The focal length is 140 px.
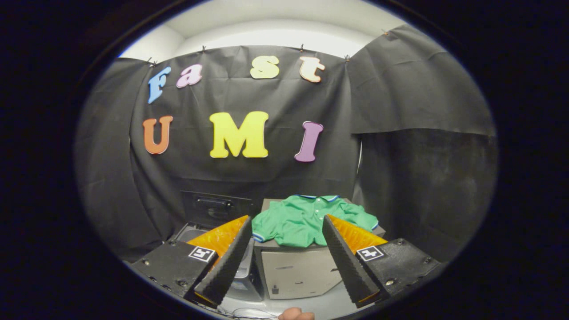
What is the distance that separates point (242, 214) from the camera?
1.914 ft

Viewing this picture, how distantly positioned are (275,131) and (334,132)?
0.401 metres

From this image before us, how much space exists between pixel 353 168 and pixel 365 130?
33.7cm

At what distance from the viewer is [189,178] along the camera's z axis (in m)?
0.805

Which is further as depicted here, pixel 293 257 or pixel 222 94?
pixel 222 94

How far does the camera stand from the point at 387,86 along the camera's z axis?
0.530 metres

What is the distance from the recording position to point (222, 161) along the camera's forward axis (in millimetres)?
835

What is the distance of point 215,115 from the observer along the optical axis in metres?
0.773

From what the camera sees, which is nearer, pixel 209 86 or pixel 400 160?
pixel 400 160

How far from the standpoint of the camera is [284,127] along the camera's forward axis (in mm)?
867

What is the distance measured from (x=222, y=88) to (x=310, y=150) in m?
0.765

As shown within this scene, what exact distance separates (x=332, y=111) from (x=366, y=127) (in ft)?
0.911

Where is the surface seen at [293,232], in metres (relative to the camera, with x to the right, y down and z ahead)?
(0.012, 0.214, 0.336)

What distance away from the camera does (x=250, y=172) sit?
0.876 metres

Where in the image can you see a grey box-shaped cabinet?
(295, 271)

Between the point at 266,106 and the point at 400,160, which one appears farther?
the point at 266,106

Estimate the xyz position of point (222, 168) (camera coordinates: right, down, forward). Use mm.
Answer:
(-419, 47, 840)

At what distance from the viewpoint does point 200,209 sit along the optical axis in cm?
56.4

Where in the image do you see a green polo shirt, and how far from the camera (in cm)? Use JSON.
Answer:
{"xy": [306, 220], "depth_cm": 39.1}

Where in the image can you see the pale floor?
[320,306]

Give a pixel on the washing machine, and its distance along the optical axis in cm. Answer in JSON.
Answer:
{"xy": [195, 231], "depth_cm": 53.3}
